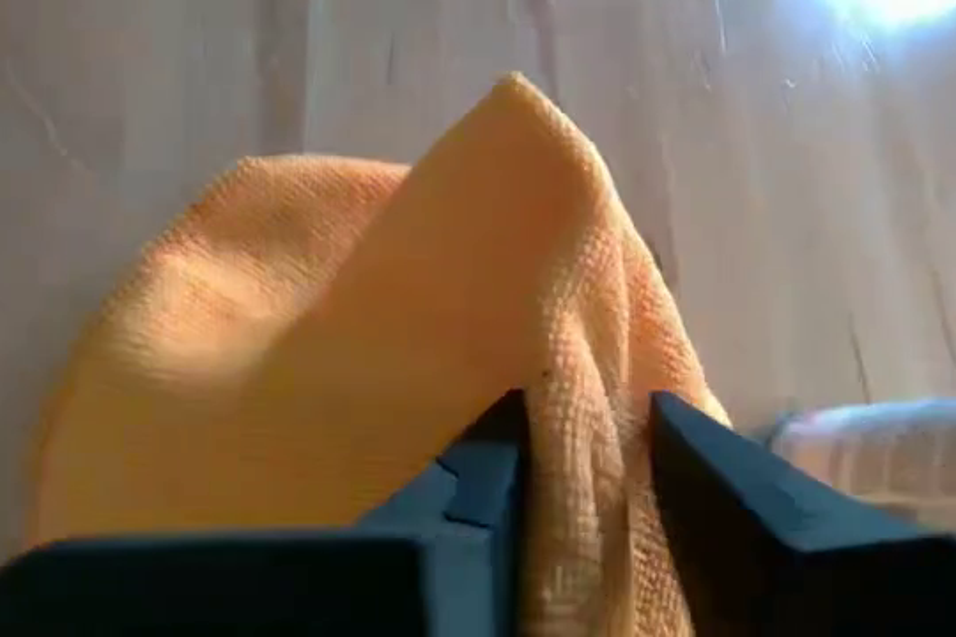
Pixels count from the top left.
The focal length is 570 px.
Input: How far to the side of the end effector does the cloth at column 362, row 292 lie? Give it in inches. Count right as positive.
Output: -2
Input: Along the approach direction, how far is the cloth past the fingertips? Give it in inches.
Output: 1
